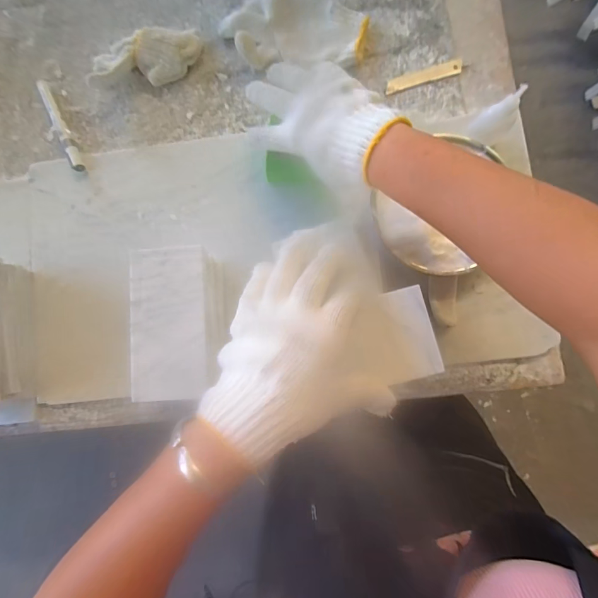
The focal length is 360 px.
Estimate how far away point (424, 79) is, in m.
0.43
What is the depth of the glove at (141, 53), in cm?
44.2
